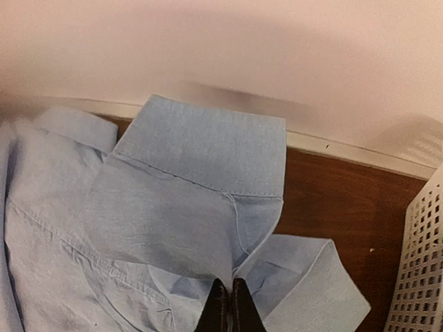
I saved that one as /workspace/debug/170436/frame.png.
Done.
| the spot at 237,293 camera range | 7.7cm. |
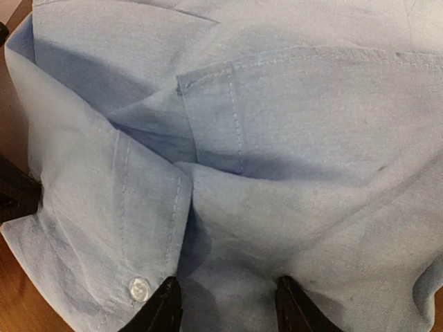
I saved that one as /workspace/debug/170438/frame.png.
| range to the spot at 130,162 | 11.1cm. |
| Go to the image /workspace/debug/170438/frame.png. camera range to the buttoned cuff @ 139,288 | 10.2cm. |
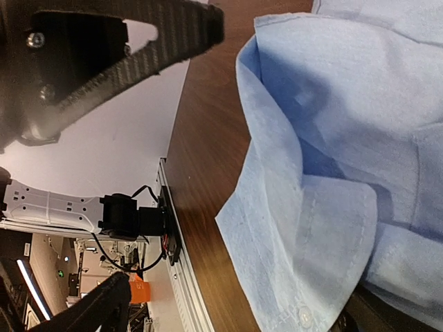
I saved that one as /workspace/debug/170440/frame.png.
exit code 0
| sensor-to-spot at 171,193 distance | 50.1cm. |
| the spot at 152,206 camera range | 67.3cm. |
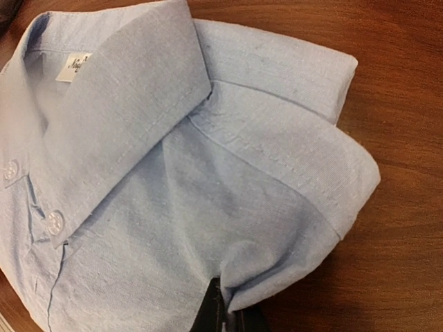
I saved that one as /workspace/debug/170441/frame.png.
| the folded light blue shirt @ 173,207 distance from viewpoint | 10.0cm. |
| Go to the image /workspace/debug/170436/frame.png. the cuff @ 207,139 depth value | 17.4cm. |
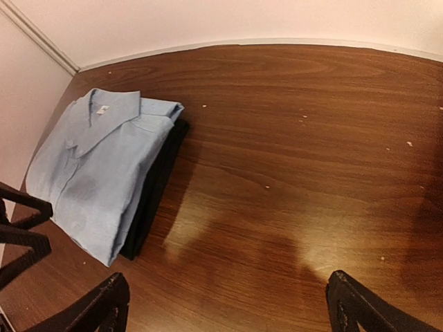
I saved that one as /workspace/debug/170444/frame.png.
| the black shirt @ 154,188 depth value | 29.2cm. |
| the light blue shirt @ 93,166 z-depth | 28.1cm. |
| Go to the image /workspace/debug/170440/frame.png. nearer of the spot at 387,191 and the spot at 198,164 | The spot at 387,191. |
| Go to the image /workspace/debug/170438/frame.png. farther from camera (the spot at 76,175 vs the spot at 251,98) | The spot at 76,175. |
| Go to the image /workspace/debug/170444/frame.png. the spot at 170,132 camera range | 30.7cm. |
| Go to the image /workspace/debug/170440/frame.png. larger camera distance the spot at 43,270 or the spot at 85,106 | The spot at 43,270. |
